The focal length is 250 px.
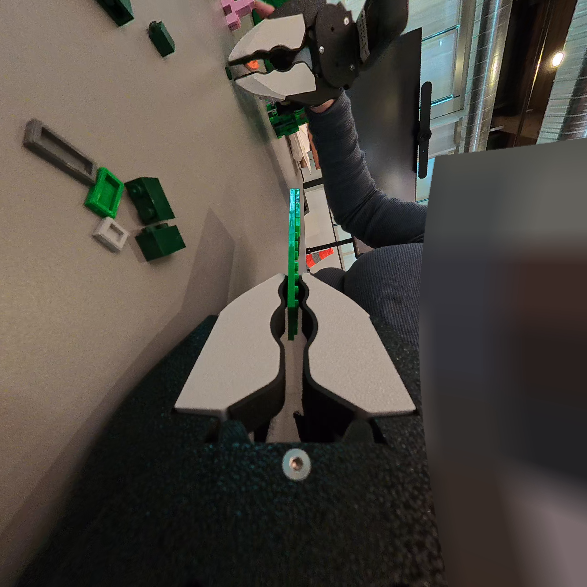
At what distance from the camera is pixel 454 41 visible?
325.0 centimetres

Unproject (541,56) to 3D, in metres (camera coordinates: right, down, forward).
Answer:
(2.452, -2.344, 2.431)

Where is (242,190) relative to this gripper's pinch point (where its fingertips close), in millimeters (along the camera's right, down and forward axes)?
(-46, -84, 79)

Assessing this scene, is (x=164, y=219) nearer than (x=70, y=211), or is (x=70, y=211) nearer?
(x=70, y=211)

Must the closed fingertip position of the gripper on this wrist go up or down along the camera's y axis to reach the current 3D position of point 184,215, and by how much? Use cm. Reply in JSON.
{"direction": "up", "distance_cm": 3.0}

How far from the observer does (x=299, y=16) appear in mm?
260

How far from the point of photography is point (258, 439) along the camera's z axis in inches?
5.83

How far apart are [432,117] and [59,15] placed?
4.982 m

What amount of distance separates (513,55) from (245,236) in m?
4.785

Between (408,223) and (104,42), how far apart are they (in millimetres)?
458

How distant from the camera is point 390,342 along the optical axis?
8.4cm

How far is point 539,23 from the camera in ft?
8.782

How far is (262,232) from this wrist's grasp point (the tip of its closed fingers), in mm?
129

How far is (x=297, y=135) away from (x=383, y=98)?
2.591m

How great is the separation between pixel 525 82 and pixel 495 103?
0.348 m

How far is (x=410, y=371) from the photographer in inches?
2.92

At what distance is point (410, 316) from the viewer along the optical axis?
0.992ft

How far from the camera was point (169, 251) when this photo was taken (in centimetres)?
9.5

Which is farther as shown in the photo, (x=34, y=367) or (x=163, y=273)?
(x=163, y=273)

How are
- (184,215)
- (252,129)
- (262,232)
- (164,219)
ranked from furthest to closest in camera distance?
(252,129), (262,232), (184,215), (164,219)

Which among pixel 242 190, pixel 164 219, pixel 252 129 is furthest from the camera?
pixel 252 129

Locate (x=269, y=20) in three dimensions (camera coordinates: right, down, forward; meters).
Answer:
(-0.024, -0.279, 0.252)

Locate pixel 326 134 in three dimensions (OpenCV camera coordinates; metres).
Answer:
(0.052, -0.247, 0.383)

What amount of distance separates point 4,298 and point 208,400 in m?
0.049

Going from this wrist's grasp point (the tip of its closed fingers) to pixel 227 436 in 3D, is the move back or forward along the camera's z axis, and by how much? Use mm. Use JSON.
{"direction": "back", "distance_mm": 87}

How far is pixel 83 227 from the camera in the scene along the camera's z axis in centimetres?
7.2

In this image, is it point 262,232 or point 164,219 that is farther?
point 262,232
